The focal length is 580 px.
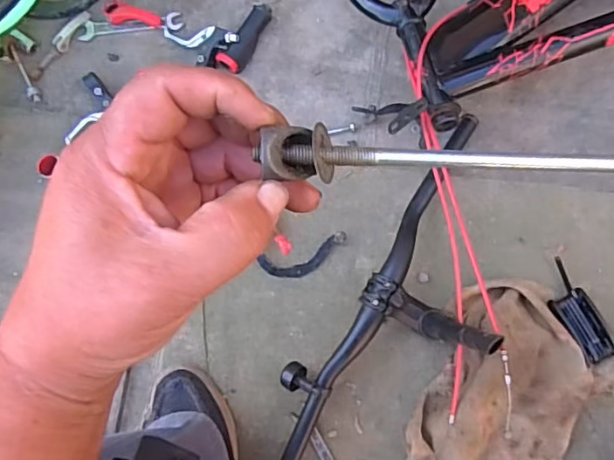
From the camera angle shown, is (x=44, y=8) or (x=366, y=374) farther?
(x=44, y=8)

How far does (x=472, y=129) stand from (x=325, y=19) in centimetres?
25.8

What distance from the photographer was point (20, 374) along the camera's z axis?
0.218m

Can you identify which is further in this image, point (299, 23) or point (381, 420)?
point (299, 23)

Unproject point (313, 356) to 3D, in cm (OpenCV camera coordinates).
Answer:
(0.8, 15.8, 73.3)

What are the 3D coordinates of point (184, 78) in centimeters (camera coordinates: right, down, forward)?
(-4.4, -5.6, 20.7)

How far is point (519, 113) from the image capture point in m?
0.754

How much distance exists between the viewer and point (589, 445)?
2.221 ft

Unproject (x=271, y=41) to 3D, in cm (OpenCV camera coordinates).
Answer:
(-5.0, -26.8, 80.1)

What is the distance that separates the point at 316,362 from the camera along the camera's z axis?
730mm

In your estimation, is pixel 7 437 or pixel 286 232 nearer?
pixel 7 437

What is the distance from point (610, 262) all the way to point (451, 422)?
28.2 cm

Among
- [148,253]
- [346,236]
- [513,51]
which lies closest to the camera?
[148,253]

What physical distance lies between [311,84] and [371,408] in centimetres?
43.3

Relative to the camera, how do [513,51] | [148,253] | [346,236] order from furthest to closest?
[346,236] → [513,51] → [148,253]

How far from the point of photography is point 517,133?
0.756m

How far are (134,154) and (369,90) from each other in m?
0.612

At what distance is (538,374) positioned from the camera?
68.1 centimetres

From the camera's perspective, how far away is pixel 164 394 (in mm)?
730

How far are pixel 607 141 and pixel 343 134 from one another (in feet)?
1.124

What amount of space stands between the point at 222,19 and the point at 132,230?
671 millimetres

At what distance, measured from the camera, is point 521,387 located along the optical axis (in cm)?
67.9

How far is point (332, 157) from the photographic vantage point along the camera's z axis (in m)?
0.219
